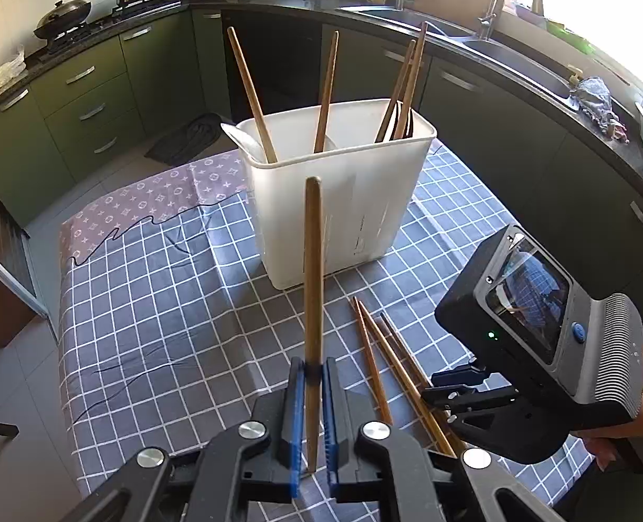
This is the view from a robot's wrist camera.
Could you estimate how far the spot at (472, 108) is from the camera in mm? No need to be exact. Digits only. 735
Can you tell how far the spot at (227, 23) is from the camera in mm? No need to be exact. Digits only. 1122
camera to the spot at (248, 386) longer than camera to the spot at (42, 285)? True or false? false
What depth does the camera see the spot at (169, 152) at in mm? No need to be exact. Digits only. 1590
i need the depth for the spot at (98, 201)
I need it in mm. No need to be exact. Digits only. 389
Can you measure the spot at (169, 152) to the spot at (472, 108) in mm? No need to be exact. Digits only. 1521
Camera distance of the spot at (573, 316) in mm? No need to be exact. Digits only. 135
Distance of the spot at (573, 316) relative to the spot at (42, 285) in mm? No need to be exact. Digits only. 1705
